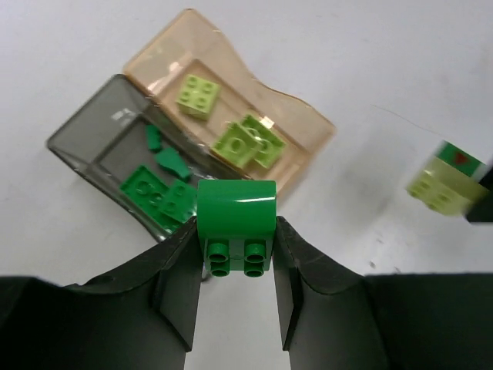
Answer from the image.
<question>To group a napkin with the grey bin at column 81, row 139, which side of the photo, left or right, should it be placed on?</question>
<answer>left</answer>
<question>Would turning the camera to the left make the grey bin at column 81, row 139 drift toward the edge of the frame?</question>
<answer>no</answer>
